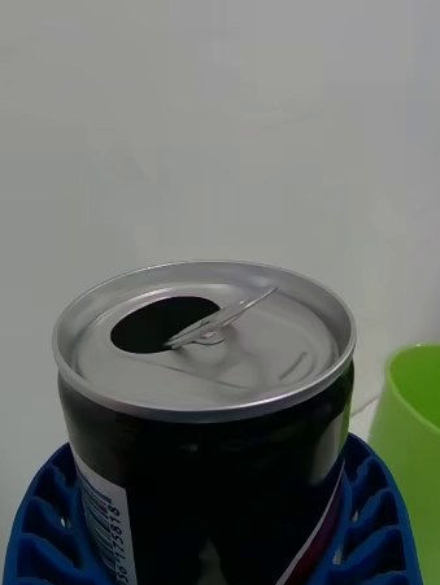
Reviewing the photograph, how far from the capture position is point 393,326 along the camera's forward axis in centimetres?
66.2

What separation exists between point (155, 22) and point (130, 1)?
0.02 metres

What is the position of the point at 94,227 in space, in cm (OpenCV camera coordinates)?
(-7.1, -3.7, 28.6)

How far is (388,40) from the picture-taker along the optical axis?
1.365 feet

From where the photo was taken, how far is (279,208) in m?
0.40

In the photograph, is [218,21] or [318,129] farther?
[318,129]

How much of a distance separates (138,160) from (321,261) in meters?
0.23

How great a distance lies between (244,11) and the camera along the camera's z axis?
302mm

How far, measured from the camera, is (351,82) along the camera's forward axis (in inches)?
15.82

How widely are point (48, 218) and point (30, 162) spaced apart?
3.1 cm

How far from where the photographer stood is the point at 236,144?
33.9cm

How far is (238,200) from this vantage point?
36.0 cm

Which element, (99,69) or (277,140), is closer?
(99,69)

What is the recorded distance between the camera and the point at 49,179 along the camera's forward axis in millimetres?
257

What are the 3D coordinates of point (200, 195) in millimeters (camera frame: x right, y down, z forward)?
(-13, -64, 333)

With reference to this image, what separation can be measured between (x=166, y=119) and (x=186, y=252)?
0.294 feet

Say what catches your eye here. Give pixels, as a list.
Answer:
- can [207,449]

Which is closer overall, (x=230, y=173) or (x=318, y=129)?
(x=230, y=173)
